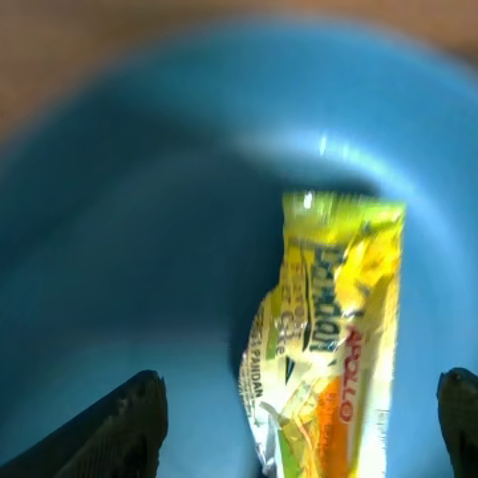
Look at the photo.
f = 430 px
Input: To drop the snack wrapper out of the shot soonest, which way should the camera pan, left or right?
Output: left
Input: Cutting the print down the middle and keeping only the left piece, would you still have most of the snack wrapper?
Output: no
